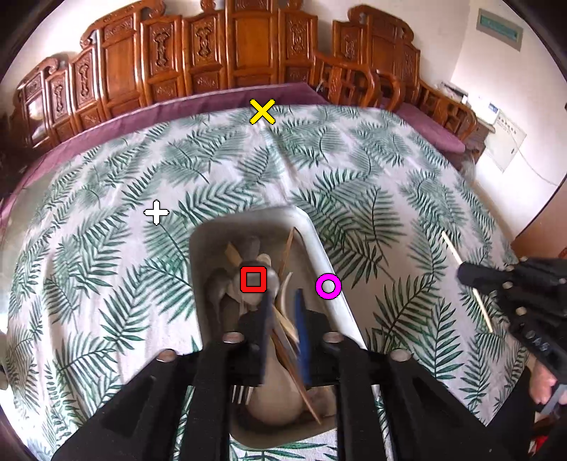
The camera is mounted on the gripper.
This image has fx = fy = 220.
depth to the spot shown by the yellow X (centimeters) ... 47.1
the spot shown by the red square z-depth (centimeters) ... 21.2
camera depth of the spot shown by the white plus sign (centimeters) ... 27.3
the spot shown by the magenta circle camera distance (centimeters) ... 19.6
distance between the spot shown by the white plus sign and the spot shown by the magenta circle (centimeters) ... 25.0
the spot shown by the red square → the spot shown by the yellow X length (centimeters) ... 44.2
